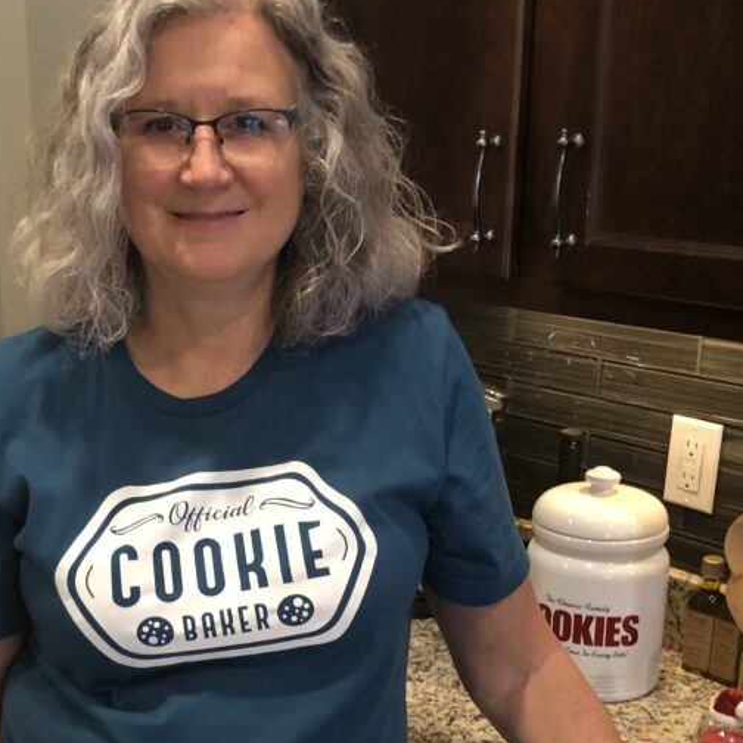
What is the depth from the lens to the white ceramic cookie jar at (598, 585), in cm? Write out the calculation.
Edge pixels: (600, 467), (607, 704)
Real span parallel to the image plane ~ 30.4 cm
Span in pixels = sqrt((607 - 600)**2 + (704 - 467)**2) = 237 px
Focal length ~ 1200 px
Distance = focal length * real span / span in pixels = 1200 * 30.4 / 237 = 153.9 cm
